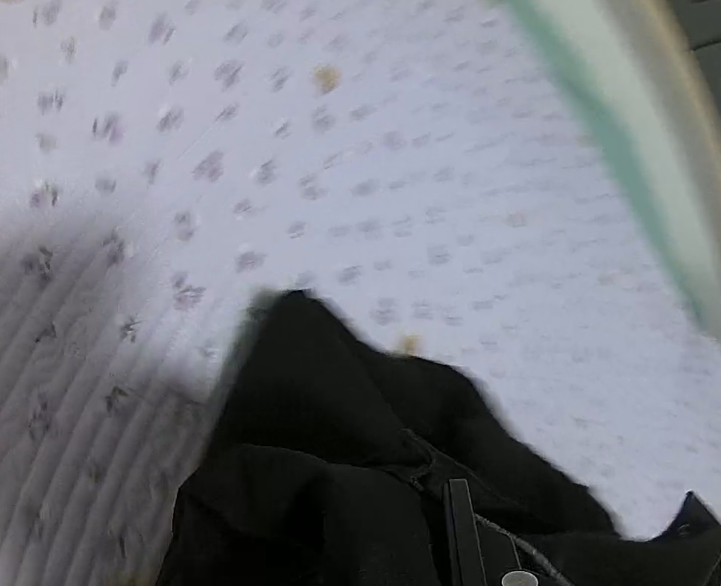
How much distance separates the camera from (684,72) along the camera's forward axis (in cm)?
51.4

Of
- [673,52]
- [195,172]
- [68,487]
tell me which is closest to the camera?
[68,487]

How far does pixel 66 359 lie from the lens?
159mm

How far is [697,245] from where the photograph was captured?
0.715 meters

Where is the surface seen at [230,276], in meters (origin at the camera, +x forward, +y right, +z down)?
(0.222, -0.064, -0.010)

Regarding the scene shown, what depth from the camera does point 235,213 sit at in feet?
0.756

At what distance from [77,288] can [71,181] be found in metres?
0.050

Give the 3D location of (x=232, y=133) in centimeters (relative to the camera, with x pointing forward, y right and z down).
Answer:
(23.6, -7.1, -8.9)

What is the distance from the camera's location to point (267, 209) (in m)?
0.245

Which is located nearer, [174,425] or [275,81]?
[174,425]

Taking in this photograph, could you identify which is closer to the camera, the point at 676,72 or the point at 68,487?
the point at 68,487

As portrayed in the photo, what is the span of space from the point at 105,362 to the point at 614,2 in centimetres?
71.3

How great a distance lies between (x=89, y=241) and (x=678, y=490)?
821 millimetres

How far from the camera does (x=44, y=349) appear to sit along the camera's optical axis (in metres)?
0.153

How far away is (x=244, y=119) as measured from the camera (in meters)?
0.243

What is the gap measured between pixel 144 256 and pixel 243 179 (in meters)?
0.071

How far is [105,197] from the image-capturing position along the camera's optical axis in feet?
0.606

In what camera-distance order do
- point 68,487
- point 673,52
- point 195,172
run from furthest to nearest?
point 673,52, point 195,172, point 68,487

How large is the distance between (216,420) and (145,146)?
0.136 meters

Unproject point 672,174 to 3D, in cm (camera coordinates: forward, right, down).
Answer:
(64.5, 52.1, -22.8)

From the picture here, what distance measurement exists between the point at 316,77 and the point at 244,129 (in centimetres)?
7.3

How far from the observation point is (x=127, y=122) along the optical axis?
19.6cm

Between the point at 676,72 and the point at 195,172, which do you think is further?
the point at 676,72
